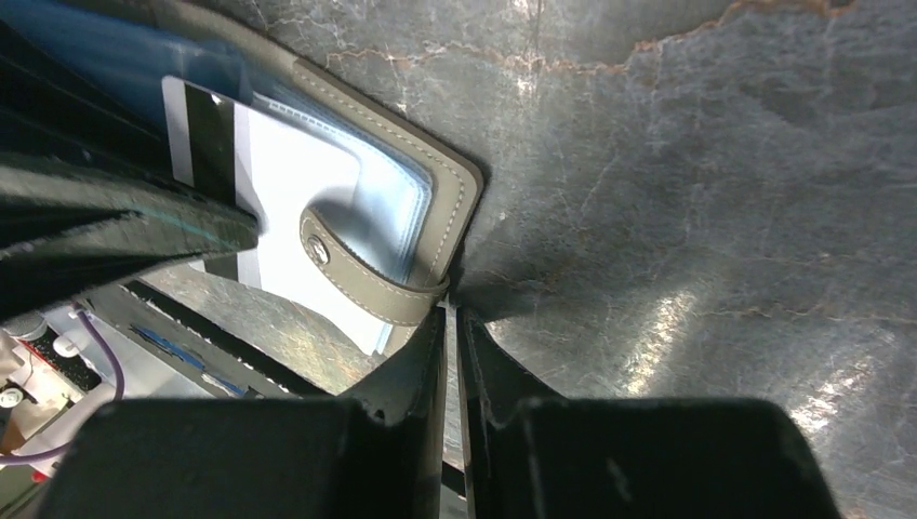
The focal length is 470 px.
What's the horizontal offset of the taupe card holder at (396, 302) from the tool tip in this view in cm?
1.7 left

